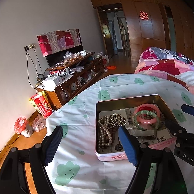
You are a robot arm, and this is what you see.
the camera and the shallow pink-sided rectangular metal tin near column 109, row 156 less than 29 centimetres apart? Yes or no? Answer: yes
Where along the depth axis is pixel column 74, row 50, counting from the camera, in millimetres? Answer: ~1525 millimetres
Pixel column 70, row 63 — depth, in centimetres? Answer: ~122.4 centimetres
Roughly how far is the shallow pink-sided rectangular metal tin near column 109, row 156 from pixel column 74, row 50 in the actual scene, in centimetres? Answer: ~175.2 centimetres
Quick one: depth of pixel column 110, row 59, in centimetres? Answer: ~311.7 centimetres
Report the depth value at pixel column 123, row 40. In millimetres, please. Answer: ~3825 millimetres
